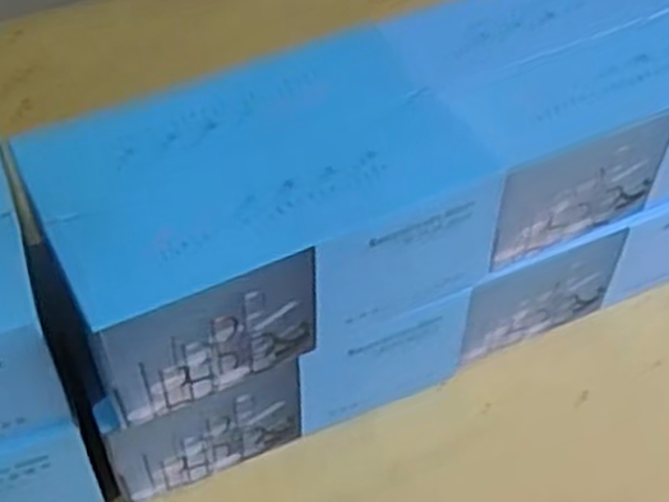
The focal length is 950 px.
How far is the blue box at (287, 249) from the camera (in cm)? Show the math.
Edge pixels: (71, 294), (473, 136)
True size ~ 32.2 cm
Size in the image = sqrt((473 - 71)**2 + (294 - 136)**2) = 432 px
Depth = focal length * true size / size in the image = 950 * 32.2 / 432 = 70.8 cm
